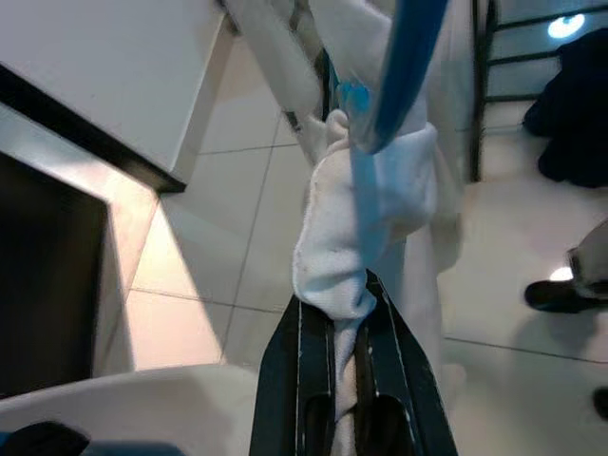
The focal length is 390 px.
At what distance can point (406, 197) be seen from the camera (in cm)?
8.4

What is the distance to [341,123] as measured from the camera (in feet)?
0.322

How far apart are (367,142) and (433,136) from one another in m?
0.029

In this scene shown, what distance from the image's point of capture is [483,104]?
0.819 metres

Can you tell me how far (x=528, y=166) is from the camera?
0.876 meters

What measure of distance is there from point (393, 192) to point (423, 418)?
0.044m

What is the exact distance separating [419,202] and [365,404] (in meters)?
0.044

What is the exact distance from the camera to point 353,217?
0.085 m

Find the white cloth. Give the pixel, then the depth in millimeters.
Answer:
(352, 237), 84 millimeters

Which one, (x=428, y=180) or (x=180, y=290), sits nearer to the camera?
(x=428, y=180)

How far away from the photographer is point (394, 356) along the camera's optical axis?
69 mm

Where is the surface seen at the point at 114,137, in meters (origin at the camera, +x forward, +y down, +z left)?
(1.088, -0.253, 0.547)

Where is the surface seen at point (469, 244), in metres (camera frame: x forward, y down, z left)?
(0.847, 0.040, -0.358)

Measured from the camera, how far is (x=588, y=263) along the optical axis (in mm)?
496

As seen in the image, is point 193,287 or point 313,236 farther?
point 193,287

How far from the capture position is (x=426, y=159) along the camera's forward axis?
0.289 ft

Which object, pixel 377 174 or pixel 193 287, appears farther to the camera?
pixel 193 287

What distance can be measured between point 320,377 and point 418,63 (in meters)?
0.053

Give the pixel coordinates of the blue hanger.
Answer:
(395, 66)
